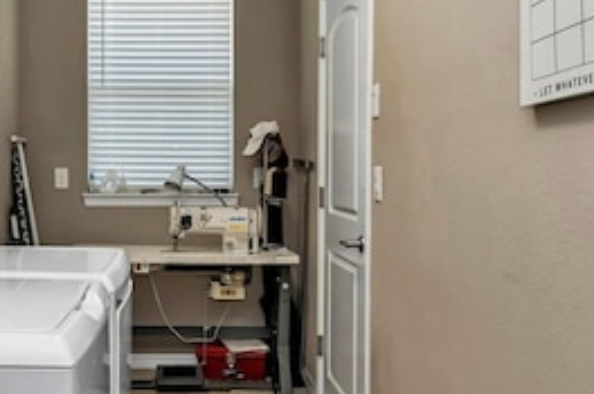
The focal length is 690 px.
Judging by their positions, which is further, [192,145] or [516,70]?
[192,145]

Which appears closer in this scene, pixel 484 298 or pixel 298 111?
pixel 484 298

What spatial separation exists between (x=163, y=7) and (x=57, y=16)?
612 mm

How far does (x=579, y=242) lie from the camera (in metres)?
1.29

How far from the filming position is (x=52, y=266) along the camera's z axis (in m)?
1.76

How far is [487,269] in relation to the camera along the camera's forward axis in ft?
5.39

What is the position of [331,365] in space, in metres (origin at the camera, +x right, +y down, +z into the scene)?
(0.13, 0.74, 3.19)

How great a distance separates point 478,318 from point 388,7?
1.13 metres

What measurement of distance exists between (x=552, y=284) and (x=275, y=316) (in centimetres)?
239

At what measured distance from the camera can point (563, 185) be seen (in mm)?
1339

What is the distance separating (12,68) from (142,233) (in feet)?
3.85

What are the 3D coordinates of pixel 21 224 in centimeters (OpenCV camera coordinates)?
(-144, 14, 340)

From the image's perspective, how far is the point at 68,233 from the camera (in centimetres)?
379

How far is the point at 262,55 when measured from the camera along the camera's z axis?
396 centimetres

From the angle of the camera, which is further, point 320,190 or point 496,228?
point 320,190

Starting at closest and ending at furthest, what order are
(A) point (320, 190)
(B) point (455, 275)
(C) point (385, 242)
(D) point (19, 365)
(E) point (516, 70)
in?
1. (D) point (19, 365)
2. (E) point (516, 70)
3. (B) point (455, 275)
4. (C) point (385, 242)
5. (A) point (320, 190)

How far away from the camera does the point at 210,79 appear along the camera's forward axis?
3919 millimetres

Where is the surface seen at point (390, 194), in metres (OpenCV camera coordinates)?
(0.29, -0.01, 2.35)

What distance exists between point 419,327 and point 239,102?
2.18 meters

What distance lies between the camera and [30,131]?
3.74 metres

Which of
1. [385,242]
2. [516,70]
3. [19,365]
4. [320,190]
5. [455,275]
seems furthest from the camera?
[320,190]

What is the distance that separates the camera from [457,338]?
1.81 m

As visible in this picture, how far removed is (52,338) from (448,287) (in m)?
1.09
